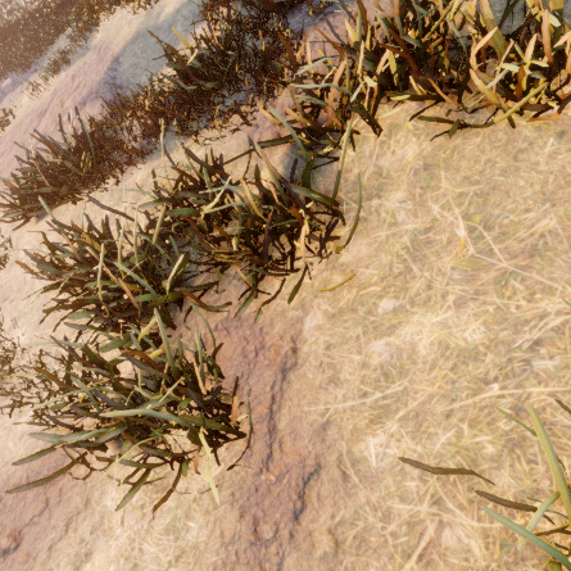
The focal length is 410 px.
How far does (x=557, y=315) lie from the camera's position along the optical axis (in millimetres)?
3306

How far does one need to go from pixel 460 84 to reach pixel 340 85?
1.38 m

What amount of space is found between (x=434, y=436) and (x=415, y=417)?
21cm

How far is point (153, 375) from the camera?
459 cm

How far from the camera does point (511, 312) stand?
11.4 feet

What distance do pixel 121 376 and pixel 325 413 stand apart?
300 centimetres

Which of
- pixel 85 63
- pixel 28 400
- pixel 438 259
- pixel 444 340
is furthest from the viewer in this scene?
pixel 85 63

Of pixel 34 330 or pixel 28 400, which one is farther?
pixel 34 330

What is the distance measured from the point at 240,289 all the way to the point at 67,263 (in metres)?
3.51

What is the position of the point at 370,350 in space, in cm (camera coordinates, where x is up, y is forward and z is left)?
(-63, 396, -82)

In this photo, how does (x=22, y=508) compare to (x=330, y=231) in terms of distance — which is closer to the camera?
(x=330, y=231)

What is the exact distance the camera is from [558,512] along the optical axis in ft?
8.89

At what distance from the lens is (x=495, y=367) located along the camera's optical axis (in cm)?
336

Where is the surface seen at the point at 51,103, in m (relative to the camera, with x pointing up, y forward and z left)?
(5.05, 11.46, 6.46)

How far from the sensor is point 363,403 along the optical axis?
3762mm

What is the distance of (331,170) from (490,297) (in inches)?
100

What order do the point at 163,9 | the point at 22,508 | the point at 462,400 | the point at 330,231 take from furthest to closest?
the point at 163,9, the point at 22,508, the point at 330,231, the point at 462,400

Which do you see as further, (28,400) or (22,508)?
(28,400)

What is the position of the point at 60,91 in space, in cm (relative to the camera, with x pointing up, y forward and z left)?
(538, 1148, 623)

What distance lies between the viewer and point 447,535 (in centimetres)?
300

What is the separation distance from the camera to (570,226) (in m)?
3.54

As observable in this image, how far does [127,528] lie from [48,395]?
2.49 m

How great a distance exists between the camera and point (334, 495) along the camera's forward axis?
3501 mm
